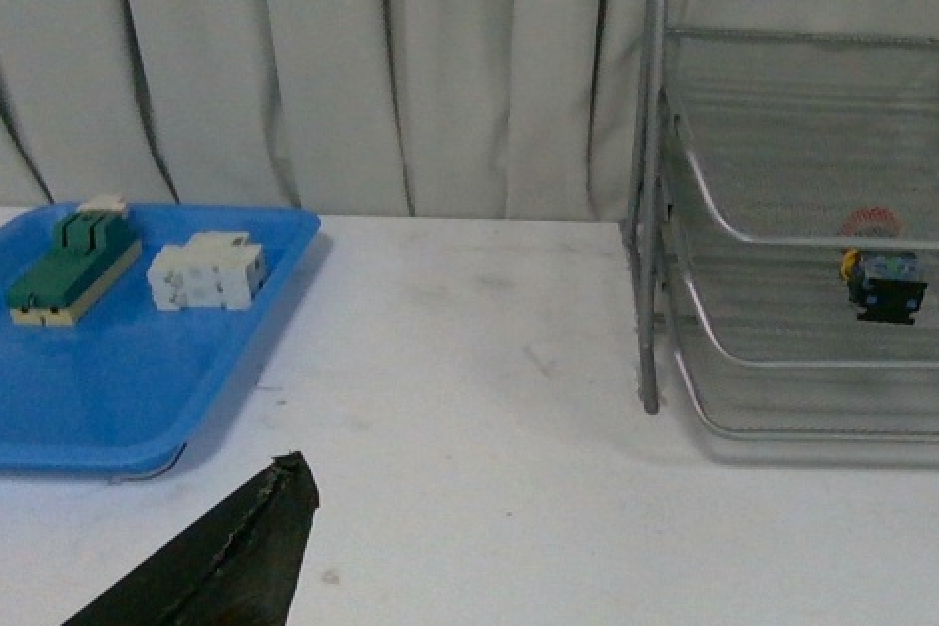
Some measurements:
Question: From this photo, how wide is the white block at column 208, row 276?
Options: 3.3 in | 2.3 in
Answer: 3.3 in

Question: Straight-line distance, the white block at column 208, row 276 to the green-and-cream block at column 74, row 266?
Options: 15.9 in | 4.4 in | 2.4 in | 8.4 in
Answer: 4.4 in

